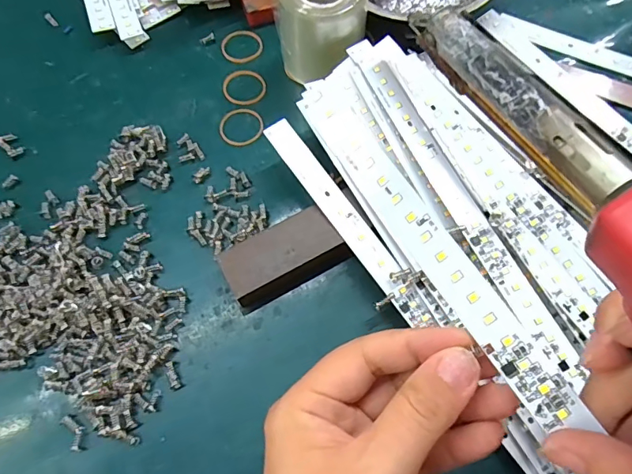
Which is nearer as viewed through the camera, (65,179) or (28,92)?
(65,179)

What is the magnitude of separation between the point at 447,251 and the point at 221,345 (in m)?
0.155

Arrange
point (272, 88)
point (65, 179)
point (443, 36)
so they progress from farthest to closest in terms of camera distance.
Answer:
1. point (272, 88)
2. point (65, 179)
3. point (443, 36)

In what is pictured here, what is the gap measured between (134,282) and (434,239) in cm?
19.0

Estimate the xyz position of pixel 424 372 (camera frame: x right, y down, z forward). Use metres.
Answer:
(0.041, 0.051, 0.175)

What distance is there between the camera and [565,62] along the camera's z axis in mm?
354

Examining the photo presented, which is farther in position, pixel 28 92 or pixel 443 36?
pixel 28 92

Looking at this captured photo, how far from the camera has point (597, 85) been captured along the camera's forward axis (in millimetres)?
340

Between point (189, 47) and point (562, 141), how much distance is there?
0.324 metres

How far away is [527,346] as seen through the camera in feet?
0.570

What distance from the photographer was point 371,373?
0.195m

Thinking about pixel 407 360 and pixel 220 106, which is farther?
pixel 220 106

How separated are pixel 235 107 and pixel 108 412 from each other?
0.221 metres

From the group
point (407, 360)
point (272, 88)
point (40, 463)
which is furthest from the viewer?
point (272, 88)

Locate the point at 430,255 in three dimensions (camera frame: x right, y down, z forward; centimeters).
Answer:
(4.7, 0.8, 18.9)

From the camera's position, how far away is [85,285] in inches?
11.22

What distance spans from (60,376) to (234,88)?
0.749ft

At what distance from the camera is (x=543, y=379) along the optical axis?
0.170 metres

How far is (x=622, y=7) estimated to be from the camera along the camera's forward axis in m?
0.384

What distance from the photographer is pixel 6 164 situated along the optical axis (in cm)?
33.1

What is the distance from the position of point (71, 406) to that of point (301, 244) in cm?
16.0

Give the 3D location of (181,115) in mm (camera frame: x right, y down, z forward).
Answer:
(-99, -89, 345)

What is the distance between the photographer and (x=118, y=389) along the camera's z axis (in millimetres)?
265
